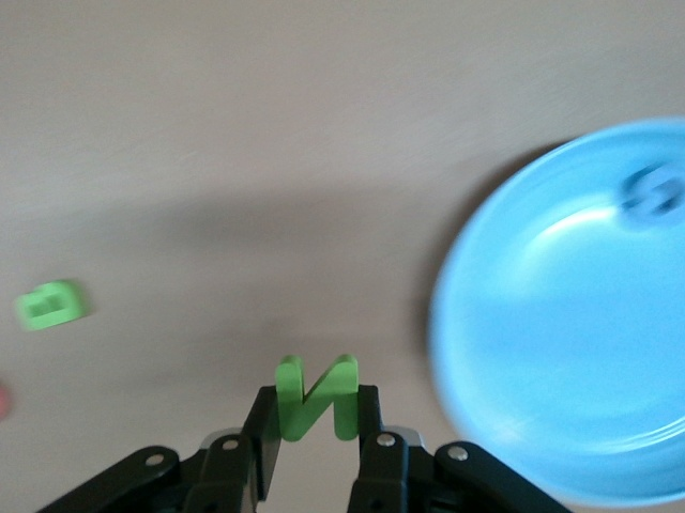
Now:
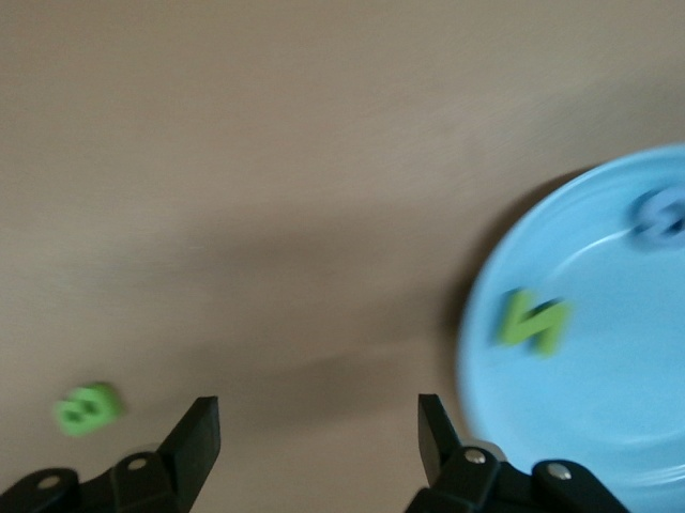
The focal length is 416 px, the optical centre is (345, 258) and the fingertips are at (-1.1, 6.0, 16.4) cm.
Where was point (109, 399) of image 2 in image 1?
[76, 295]
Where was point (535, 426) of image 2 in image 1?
[495, 389]
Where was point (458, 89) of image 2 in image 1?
[477, 36]
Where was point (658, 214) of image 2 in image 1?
[651, 191]
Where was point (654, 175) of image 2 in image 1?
[654, 150]
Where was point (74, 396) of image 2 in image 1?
[40, 290]
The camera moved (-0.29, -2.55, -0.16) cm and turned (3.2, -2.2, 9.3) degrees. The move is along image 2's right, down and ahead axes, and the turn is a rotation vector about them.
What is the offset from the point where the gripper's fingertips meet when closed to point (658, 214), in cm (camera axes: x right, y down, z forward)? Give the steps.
Same point in image 1: (651, 191)
Lens distortion: small
Without the rotation = (651, 191) rotated by (-3.2, 2.2, -9.3) degrees = (659, 162)
Shift in y = 162 - 214 = -52 px
Pixels from centre = 162 - 258 = -96 px
Depth = (focal length * move down - pixels from centre * move ahead) / shift = (416 * (-2.55) - (-96) * (-0.16)) / (-52) = (-1060.8 - 15.36) / (-52) = -1076.16 / (-52) = 20.7 cm
Right of the camera: about 15.8 cm
Down from the camera: about -2.2 cm
From the fingertips = (right, down, depth) - fingertips = (15.8, -2.2, 20.7) - (-1.1, 6.0, 16.4) = (16.9, -8.2, 4.3) cm
Between the fingers? no
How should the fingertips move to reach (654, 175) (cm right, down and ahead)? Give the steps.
Same point in image 1: (654, 150)
Lens distortion: small
Without the rotation = (654, 150) rotated by (-3.2, 2.2, -9.3) degrees = (654, 122)
Shift in y = 122 - 175 = -53 px
Pixels from centre = 122 - 258 = -136 px
Depth = (focal length * move down - pixels from centre * move ahead) / shift = (416 * (-2.55) - (-136) * (-0.16)) / (-53) = (-1060.8 - 21.76) / (-53) = -1082.56 / (-53) = 20.4 cm
Right of the camera: about 15.4 cm
Down from the camera: about -4.1 cm
From the fingertips = (right, down, depth) - fingertips = (15.4, -4.1, 20.4) - (-1.1, 6.0, 16.4) = (16.5, -10.1, 4.0) cm
Between the fingers? no
